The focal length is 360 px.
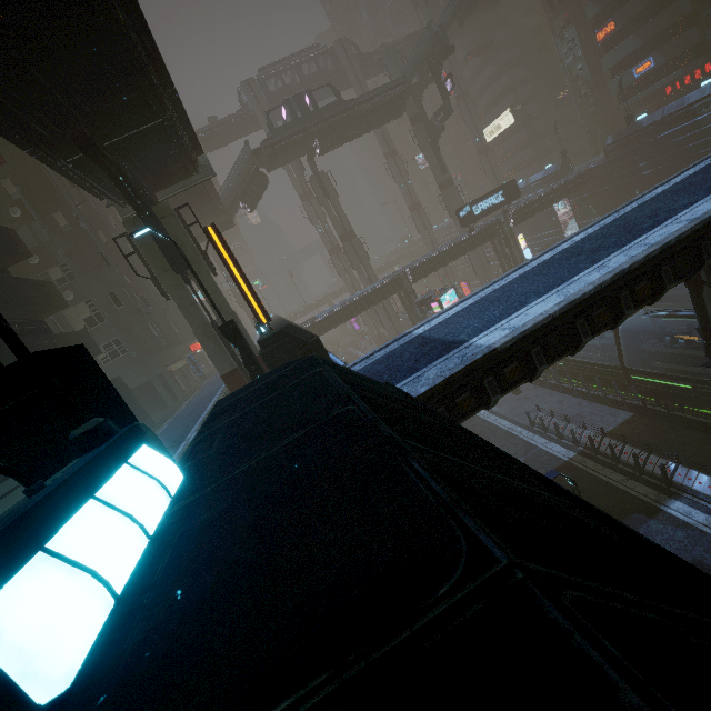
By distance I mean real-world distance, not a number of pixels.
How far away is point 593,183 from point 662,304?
26.0m

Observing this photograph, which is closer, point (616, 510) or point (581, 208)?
point (616, 510)

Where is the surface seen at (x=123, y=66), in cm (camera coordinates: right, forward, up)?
(-700, 1074, 874)

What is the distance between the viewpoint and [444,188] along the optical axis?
159ft

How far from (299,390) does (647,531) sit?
1836 cm

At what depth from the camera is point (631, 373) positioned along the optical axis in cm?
2106

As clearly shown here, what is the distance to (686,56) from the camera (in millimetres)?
37375

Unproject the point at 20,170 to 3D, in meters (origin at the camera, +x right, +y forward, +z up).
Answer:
(-22.08, 23.44, 12.19)

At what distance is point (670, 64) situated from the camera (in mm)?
38812

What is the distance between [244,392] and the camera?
3.61 metres

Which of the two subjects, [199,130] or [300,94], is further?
[199,130]

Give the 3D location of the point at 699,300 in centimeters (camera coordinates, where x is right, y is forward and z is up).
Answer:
(1263, 1306, 202)

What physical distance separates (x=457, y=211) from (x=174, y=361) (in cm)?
3092

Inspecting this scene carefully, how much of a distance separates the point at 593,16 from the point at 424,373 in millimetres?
60148

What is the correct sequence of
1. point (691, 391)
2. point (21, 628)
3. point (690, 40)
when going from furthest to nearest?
point (690, 40) > point (691, 391) > point (21, 628)

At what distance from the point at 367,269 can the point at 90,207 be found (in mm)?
29726

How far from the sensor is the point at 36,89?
10.0 meters

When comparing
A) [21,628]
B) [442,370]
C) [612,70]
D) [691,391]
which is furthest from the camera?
[612,70]

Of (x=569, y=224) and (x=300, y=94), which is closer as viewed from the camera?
(x=300, y=94)

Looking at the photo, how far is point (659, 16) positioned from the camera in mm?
37312

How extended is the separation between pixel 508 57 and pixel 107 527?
7994 centimetres

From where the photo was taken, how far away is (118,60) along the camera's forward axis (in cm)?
1048

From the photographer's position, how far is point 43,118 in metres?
11.1
